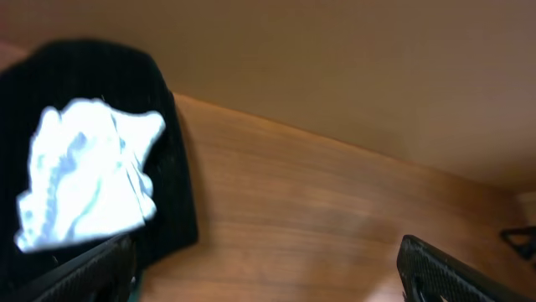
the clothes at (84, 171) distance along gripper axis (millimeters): 165
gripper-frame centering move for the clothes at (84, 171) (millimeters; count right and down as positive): (-186, 66)
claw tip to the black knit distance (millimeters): 259
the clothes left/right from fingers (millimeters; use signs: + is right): -186
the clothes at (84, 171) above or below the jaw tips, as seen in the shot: above
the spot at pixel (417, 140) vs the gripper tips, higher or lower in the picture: higher
